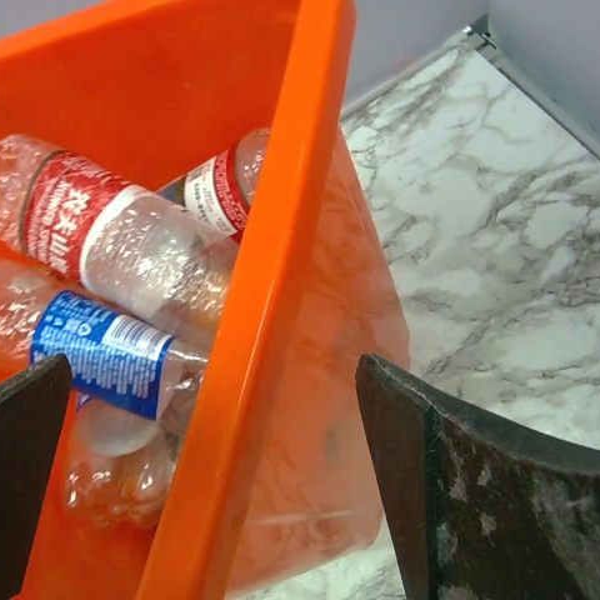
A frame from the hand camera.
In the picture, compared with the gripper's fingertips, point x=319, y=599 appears lower.
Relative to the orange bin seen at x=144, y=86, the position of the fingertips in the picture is lower.
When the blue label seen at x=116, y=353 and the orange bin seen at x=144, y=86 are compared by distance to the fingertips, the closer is the blue label.
